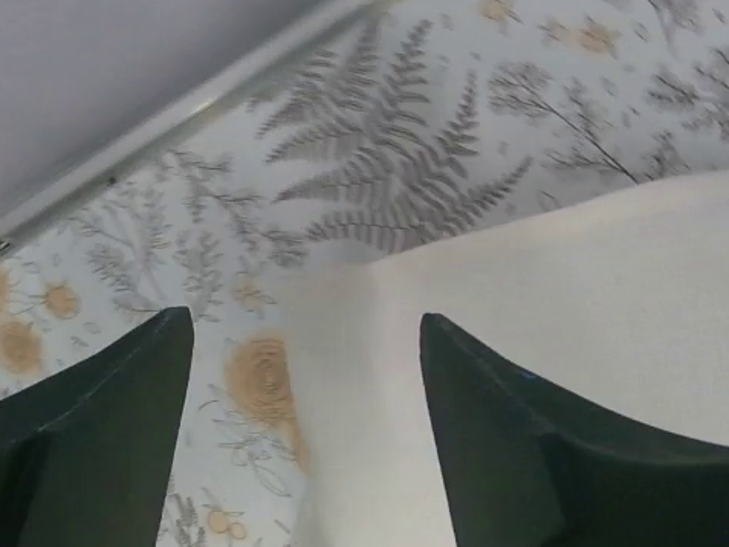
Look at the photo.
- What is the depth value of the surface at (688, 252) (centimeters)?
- Around 24.2 cm.
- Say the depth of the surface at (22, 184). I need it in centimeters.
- Around 30.5 cm.
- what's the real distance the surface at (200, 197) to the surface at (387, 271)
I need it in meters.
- Just about 0.093 m.
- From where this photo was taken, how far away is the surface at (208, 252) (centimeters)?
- About 27.6 cm.
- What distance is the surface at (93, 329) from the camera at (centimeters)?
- It's roughly 29.1 cm from the lens.
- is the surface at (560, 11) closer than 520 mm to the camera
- Yes.
